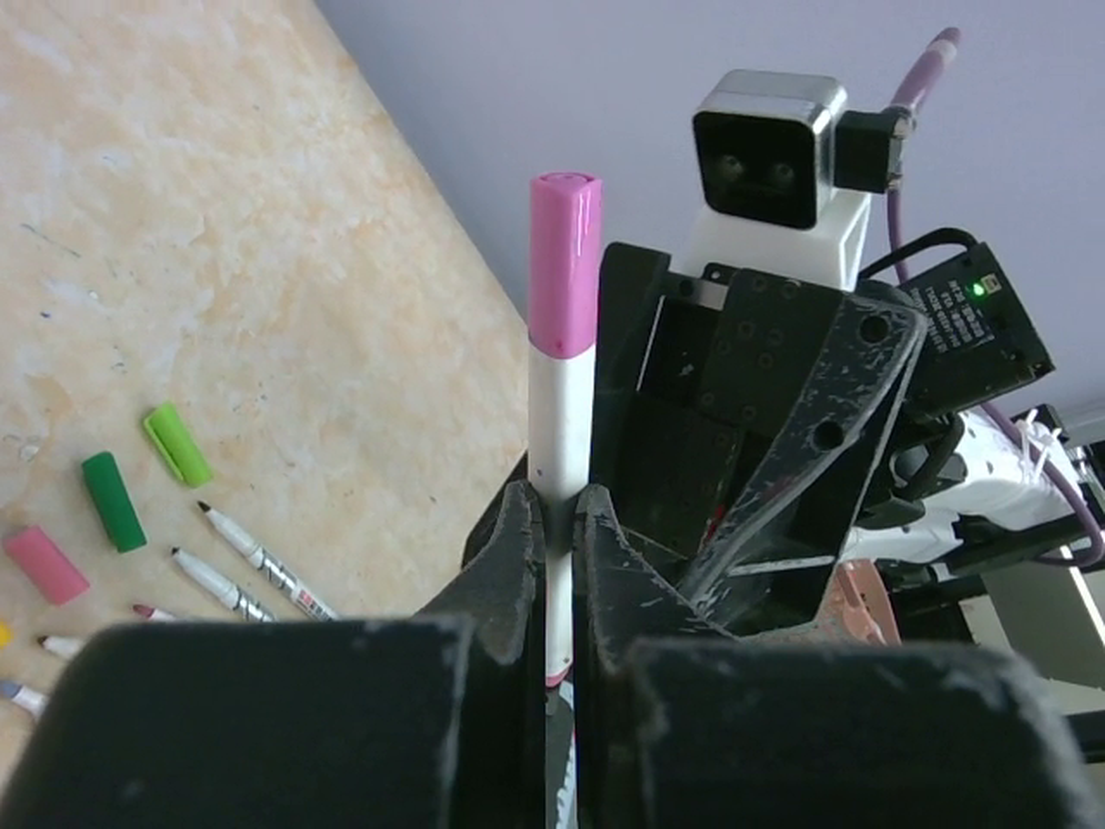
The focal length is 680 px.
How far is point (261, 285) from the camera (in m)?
0.404
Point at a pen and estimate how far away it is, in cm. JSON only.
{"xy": [556, 423], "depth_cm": 12.7}
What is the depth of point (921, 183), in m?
0.608
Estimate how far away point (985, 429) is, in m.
0.396
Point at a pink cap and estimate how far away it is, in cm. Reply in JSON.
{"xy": [47, 563], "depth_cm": 25.0}
